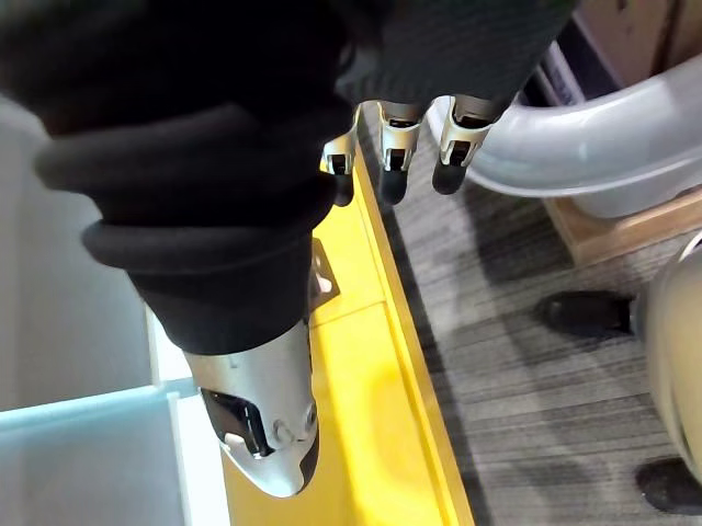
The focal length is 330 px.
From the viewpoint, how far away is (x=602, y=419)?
49.8 centimetres

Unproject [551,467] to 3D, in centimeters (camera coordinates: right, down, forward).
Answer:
(33.1, 30.5, 52.8)

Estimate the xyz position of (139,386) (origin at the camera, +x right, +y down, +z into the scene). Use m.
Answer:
(-0.540, 0.296, 0.891)

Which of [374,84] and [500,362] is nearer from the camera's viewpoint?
[374,84]

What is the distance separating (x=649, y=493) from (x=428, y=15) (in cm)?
67.5

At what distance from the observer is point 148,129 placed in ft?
0.14

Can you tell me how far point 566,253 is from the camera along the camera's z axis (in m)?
0.54

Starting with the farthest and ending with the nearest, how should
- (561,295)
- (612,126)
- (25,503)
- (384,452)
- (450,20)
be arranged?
1. (25,503)
2. (561,295)
3. (384,452)
4. (612,126)
5. (450,20)

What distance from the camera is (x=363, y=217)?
1.762 feet

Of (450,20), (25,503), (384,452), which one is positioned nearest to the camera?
(450,20)

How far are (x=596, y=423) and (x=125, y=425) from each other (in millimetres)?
990

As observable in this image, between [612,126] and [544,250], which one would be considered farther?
[544,250]

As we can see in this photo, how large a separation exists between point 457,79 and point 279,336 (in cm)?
6.9

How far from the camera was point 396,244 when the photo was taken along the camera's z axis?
72.4 cm

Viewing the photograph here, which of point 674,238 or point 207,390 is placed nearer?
point 207,390

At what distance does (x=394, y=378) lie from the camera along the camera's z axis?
0.46 m

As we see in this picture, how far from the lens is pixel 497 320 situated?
59.3 centimetres

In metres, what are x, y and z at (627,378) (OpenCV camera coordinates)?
(0.417, 0.151, 0.485)

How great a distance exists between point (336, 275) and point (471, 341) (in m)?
0.29

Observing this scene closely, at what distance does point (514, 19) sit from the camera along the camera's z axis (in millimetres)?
62

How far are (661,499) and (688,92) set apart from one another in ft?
1.92

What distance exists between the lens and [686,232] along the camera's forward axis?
453 millimetres

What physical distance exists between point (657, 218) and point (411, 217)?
390 mm
